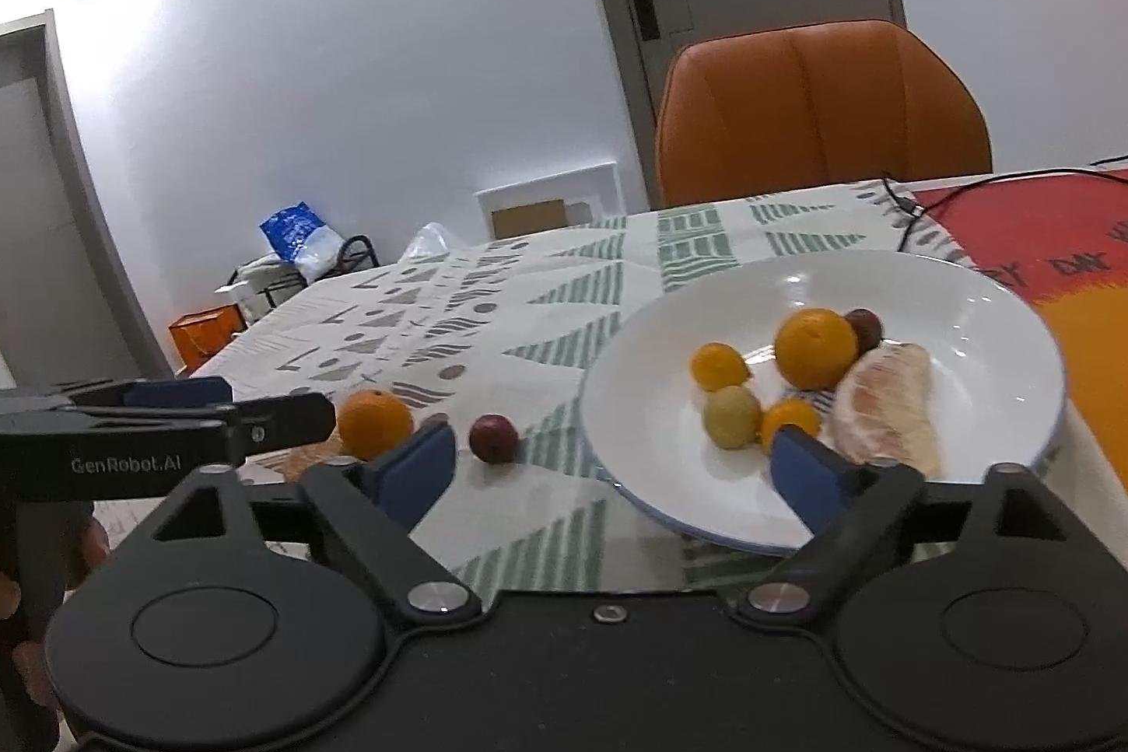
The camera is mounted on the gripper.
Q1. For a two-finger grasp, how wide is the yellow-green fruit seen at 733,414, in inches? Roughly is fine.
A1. 1 in

